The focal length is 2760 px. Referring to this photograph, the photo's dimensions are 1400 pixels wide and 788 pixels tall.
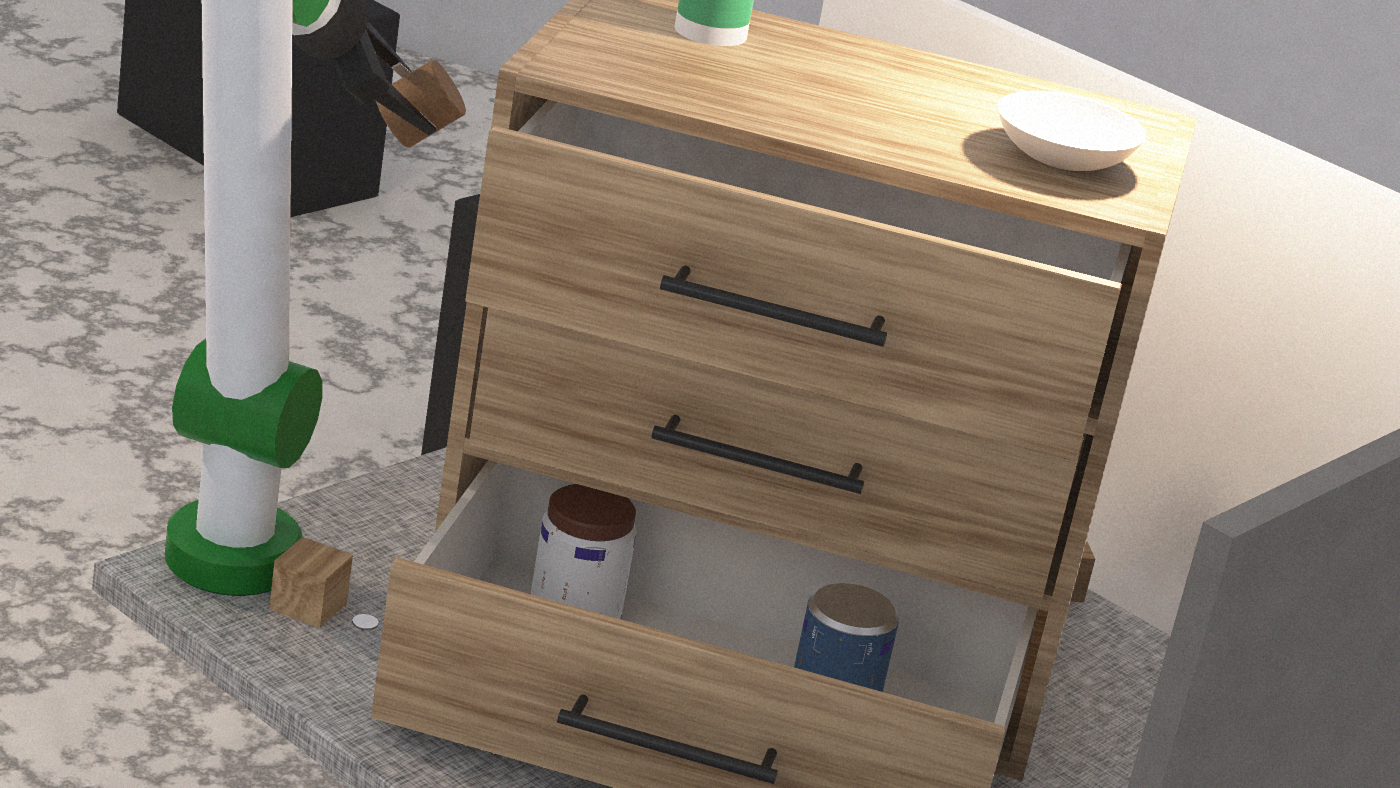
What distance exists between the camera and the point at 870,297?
6.600 ft

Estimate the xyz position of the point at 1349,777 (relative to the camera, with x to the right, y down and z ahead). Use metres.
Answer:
(0.423, 0.250, 1.797)

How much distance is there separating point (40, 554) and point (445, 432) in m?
0.61

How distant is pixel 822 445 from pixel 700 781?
27.7 cm

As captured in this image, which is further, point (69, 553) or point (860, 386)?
point (69, 553)

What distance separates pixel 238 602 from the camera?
2288 mm

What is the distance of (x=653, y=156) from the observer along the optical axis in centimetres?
230.9

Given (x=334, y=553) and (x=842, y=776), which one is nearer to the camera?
(x=842, y=776)

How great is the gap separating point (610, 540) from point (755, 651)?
16.9cm

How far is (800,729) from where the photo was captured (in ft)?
6.73

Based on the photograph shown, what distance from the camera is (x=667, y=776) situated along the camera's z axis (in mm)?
2097

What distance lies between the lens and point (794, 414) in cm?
214.5

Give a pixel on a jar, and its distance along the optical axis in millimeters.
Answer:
(586, 549), 2244 millimeters

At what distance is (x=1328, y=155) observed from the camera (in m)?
5.17

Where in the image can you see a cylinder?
[427,99]

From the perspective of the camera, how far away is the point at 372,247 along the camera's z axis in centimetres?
485.9

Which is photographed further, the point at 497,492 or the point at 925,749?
the point at 497,492

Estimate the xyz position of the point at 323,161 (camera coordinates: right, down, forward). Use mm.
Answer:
(-669, -413, 4910)

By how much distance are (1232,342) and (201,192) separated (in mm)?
2825
